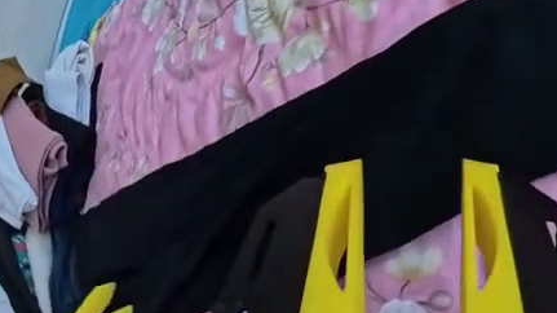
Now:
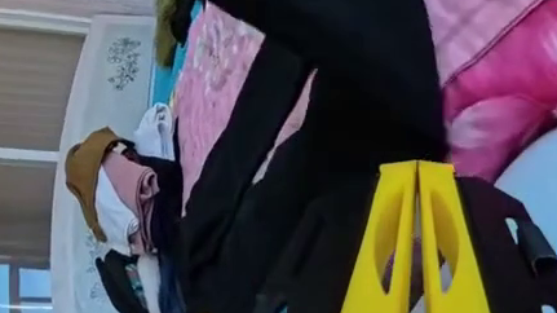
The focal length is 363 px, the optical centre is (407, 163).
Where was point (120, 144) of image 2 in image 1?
[27, 86]
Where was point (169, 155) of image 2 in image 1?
[84, 118]
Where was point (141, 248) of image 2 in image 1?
[35, 226]
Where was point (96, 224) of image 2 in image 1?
out of view
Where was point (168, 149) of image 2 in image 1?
[84, 109]
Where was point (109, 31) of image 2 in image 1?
out of view
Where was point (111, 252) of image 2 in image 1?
out of view
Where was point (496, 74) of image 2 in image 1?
out of view
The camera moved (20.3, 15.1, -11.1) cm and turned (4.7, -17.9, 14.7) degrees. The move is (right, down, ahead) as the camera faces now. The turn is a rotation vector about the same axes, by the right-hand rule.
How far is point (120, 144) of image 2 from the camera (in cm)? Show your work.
In image 1: (27, 86)
Lens distortion: too large to triangulate
Depth: about 95.2 cm
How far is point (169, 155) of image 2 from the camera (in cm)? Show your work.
In image 1: (84, 118)
Lens distortion: too large to triangulate
Depth: about 100.1 cm
